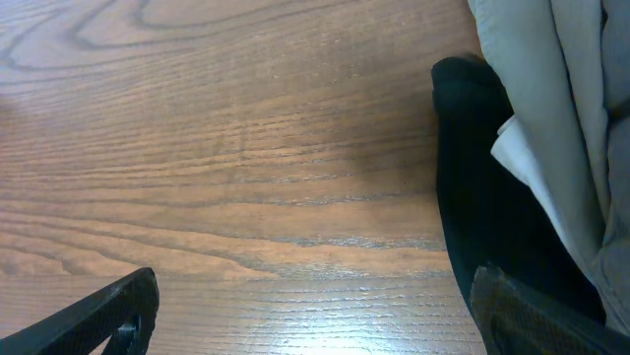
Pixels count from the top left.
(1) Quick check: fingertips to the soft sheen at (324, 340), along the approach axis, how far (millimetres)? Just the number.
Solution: 62
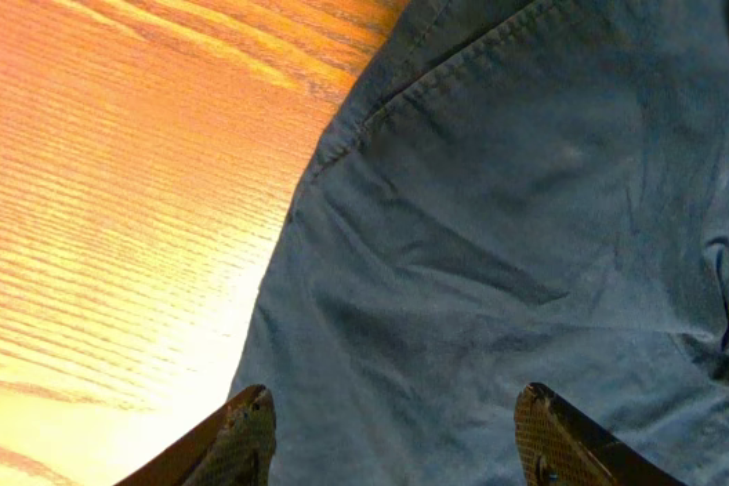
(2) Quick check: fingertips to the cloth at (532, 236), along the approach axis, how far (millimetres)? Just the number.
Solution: 136
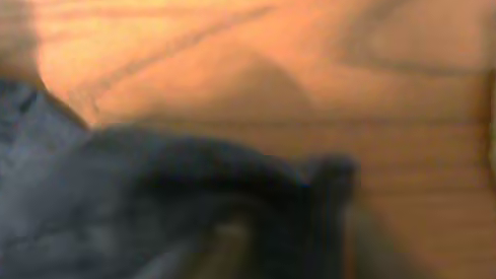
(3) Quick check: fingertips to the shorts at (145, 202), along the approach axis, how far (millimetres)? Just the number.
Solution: 34
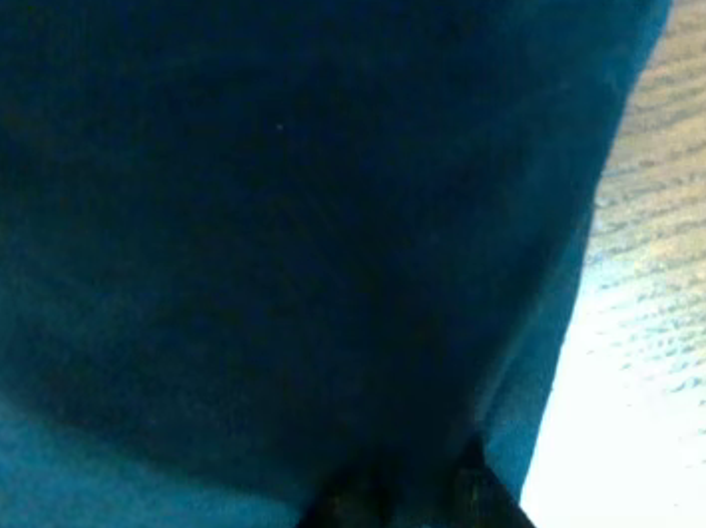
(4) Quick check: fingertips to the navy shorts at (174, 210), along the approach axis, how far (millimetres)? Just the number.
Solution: 26
